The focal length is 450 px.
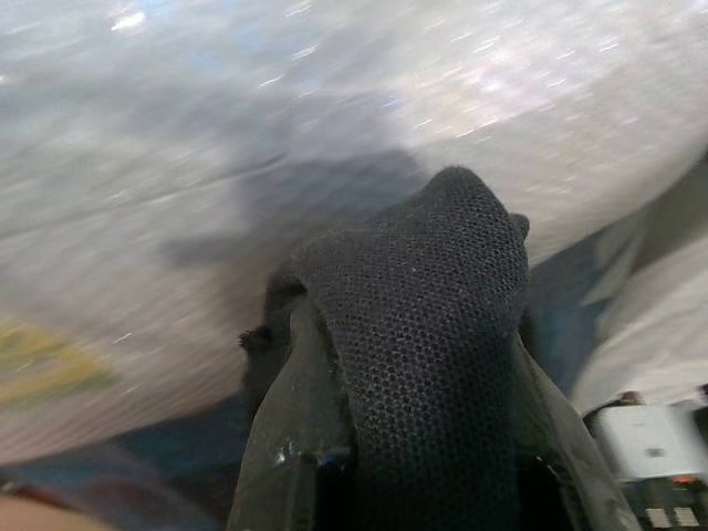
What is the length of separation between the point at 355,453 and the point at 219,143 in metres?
0.093

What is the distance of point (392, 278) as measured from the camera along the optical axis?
67mm

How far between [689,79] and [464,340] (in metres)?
0.219

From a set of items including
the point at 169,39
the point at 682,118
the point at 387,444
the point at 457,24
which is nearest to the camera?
the point at 387,444

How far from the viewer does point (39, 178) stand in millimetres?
108

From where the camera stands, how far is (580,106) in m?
0.175

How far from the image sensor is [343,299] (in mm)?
67

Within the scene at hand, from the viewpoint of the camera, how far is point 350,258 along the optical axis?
0.073 meters

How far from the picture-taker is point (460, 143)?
6.28 inches

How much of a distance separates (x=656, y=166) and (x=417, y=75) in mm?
206

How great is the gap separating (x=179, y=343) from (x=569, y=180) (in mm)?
190

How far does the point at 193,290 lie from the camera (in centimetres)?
15.9

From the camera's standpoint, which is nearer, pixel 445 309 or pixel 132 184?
pixel 445 309

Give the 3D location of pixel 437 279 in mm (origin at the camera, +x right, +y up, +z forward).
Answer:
(12, -2, 65)

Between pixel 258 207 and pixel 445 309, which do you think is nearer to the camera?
pixel 445 309

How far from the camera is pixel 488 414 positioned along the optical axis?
0.060 metres

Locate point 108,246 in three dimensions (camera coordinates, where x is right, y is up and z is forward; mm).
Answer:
(-72, 6, 130)
